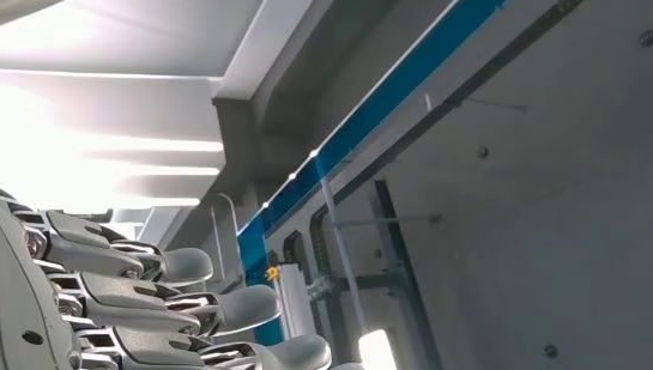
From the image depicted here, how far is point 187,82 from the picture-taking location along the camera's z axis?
1804 millimetres

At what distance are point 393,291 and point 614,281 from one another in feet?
2.058

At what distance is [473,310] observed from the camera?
1.513 metres

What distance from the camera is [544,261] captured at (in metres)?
1.357

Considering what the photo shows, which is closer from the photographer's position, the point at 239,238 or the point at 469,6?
the point at 469,6

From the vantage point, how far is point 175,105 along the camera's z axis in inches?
68.11

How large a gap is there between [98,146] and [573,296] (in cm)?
135.7

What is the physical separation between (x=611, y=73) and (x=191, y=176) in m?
1.236

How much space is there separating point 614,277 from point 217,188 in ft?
3.889

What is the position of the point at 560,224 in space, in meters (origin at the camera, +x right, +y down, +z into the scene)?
(0.553, 0.095, 1.325)

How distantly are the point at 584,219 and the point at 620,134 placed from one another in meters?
0.205

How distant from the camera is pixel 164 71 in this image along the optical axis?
172.7 cm

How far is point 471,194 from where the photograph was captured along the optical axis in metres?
1.516

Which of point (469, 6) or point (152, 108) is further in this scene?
point (152, 108)

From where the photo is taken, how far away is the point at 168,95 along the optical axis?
1.736 m

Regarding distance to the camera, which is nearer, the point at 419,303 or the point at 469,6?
the point at 469,6

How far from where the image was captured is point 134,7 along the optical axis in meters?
1.470

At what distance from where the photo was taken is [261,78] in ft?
6.233

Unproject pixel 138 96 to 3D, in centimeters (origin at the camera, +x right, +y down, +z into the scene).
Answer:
(-63.5, -30.0, 167.4)

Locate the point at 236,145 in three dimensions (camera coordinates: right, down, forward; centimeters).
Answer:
(-32.7, -14.2, 183.7)

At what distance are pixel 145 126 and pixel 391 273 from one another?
3.042 ft
